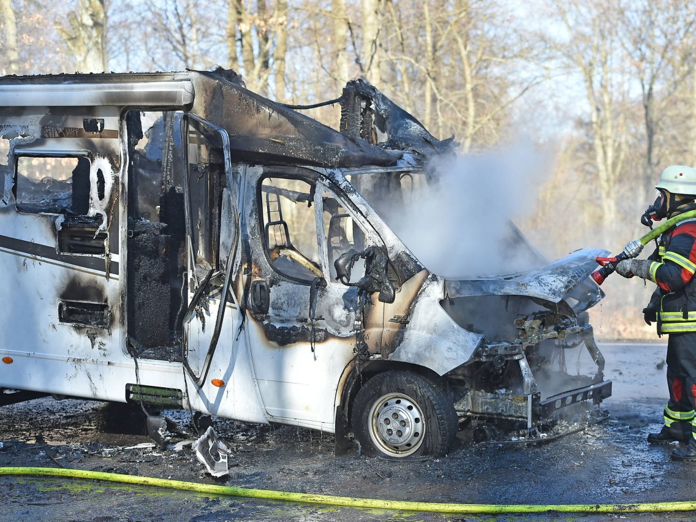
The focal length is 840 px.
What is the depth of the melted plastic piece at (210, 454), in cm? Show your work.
Edges: (200, 436), (228, 473)
Physical size ≈ 31.3 cm
Size in the image = √((228 − 200)² + (473 − 436)²) = 46 px
Distance = focal length × physical size / size in the image = 840 × 31.3 / 46 = 571.6 cm
